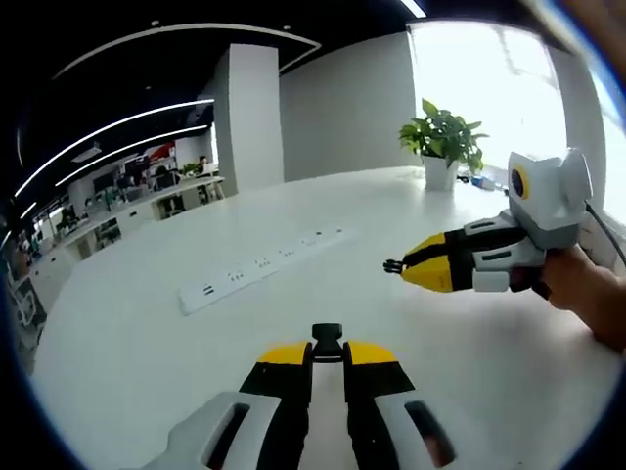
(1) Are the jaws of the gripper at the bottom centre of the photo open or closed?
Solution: They are closed, or very nearly so, with the tips together.
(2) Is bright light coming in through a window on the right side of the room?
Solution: Yes, bright light is coming in through a window on the right.
(3) Tell me how far it is between the potted plant located at x=442, y=142 and the white power strip located at x=262, y=270.
Solution: 71.7 centimeters
(4) Estimate how far from the lens the white power strip located at x=262, y=270 is.
Solution: 26.8 centimeters
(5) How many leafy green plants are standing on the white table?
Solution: There is one leafy green plant on the table.
(6) how far away is the potted plant located at x=442, y=142 from the camera in this shot
Solution: 58.0 centimeters
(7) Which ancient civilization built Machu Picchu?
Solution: The Inca
